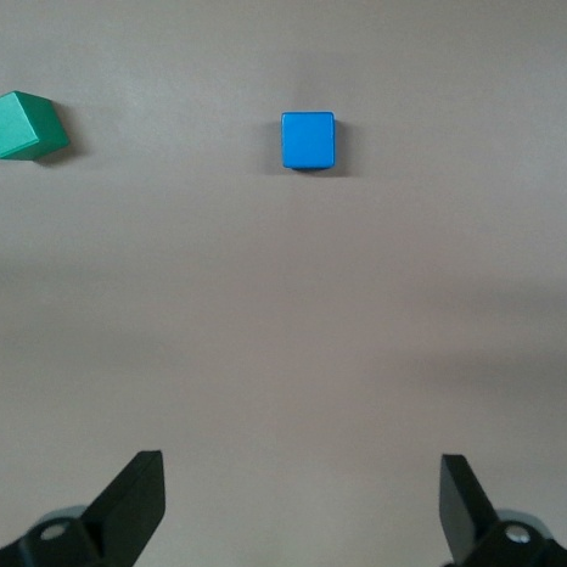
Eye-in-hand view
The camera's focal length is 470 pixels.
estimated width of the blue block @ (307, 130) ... 5.0cm
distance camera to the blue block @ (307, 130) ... 43.6cm
